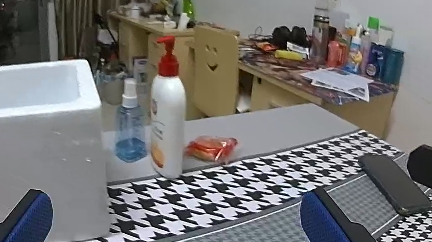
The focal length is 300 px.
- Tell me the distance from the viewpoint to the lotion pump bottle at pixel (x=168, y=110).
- around 39 centimeters
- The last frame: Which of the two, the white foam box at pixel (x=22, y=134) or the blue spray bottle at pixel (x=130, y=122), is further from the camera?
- the blue spray bottle
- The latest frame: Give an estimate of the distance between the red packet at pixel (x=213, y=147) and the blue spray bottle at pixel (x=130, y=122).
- around 14 centimeters
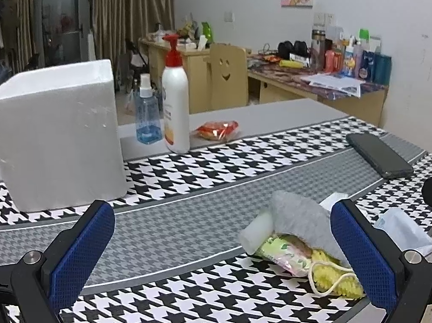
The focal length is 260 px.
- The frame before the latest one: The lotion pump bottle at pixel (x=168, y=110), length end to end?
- around 20 centimeters
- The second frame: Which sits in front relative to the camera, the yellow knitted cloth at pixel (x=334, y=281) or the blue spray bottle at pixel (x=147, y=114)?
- the yellow knitted cloth
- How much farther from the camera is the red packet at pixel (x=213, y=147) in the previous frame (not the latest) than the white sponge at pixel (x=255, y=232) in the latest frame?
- 25 centimeters
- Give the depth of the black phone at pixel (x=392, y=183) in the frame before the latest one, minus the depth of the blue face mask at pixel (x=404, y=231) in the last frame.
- 16 centimeters
